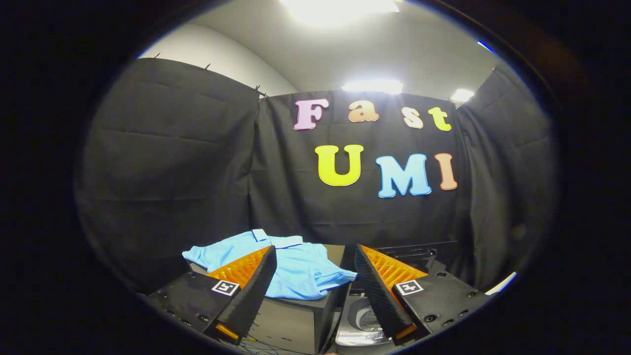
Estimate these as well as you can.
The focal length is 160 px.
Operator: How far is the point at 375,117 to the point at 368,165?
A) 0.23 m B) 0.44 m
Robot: B)
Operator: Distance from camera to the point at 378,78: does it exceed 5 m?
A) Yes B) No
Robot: B)
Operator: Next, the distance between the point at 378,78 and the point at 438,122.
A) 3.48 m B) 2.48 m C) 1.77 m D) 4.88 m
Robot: C)
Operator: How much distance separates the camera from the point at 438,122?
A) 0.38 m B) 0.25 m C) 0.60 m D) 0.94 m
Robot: D)
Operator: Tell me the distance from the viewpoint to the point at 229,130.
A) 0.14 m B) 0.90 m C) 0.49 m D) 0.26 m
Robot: B)
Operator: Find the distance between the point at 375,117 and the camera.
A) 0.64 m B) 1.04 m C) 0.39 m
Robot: B)
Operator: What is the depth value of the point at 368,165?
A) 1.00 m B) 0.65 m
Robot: A)
